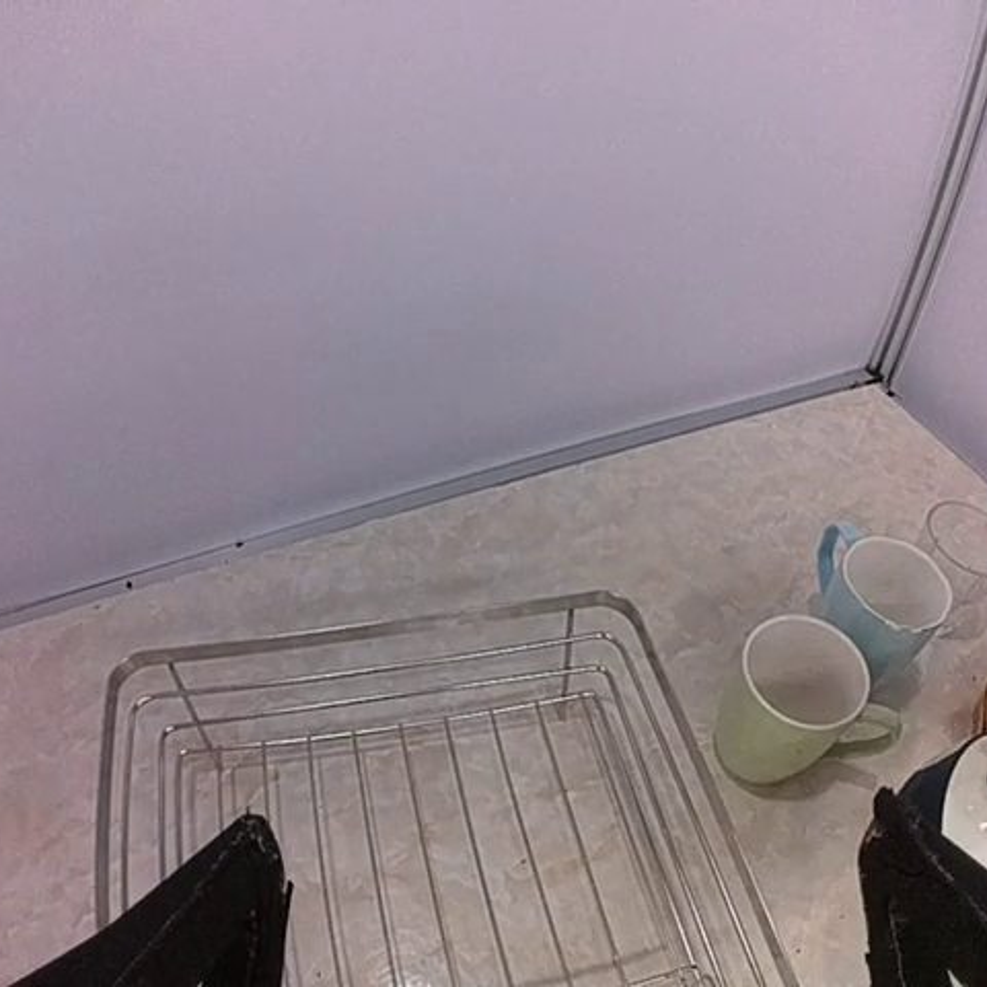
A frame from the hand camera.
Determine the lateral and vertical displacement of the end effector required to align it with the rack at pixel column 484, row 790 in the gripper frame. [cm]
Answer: The gripper should go 4.9 cm to the left and 27.3 cm down.
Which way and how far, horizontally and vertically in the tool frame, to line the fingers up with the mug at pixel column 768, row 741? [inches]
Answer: In the gripper frame, pointing the fingers straight at the mug at pixel column 768, row 741 calls for a shift of 4.8 in to the right and 8.6 in down.
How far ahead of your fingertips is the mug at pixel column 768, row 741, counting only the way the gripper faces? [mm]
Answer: 232 mm.
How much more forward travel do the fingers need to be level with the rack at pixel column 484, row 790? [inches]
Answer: About 9.7 in along the axis.
